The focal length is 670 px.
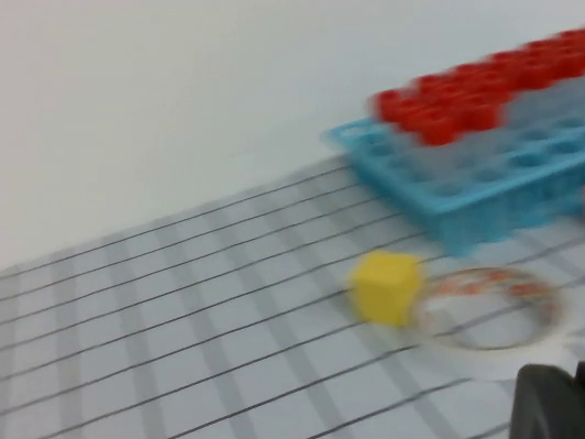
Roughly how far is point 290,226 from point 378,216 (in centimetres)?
7.9

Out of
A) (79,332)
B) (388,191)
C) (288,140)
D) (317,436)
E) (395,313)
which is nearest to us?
(317,436)

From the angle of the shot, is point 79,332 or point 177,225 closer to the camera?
point 79,332

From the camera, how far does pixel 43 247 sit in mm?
643

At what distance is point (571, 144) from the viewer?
1.635ft

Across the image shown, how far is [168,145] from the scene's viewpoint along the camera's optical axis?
0.647m

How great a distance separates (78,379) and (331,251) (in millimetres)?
211

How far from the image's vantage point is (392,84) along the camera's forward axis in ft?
2.304

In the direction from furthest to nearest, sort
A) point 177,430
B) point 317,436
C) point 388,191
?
1. point 388,191
2. point 177,430
3. point 317,436

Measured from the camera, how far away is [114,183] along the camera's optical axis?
2.112ft

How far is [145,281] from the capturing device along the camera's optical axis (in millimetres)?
560

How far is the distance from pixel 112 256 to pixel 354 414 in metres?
0.326

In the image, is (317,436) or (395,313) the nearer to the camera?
(317,436)

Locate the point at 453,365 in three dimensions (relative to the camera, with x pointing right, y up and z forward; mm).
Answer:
(91, -83, 373)

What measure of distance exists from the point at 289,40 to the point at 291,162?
0.399 feet

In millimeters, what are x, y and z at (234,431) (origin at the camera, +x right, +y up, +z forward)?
(-33, -120, 377)

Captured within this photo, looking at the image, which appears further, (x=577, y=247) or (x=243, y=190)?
(x=243, y=190)

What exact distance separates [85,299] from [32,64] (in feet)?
0.675

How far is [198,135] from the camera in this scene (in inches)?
25.70

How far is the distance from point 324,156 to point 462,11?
20.5 cm

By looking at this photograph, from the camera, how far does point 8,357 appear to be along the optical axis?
0.499 metres

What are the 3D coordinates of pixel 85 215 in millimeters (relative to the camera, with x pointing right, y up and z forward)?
(-197, 4, 646)

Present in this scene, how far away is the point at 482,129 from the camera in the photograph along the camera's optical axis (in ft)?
1.468
